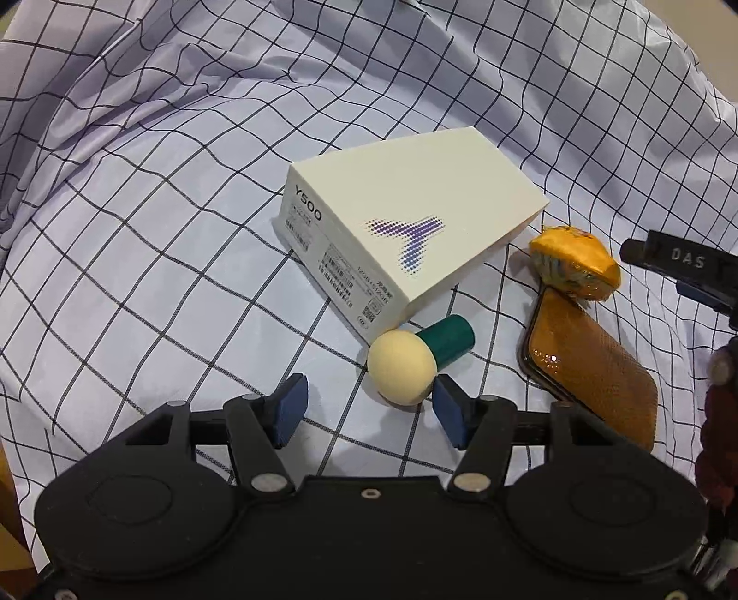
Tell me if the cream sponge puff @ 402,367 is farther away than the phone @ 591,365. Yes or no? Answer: No.
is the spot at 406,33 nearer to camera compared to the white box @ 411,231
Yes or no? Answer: No.
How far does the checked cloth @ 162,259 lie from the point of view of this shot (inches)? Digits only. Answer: 6.9
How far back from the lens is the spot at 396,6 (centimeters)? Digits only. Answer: 24.8
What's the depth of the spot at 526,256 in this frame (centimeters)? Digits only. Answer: 27.4
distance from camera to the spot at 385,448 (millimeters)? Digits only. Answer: 156
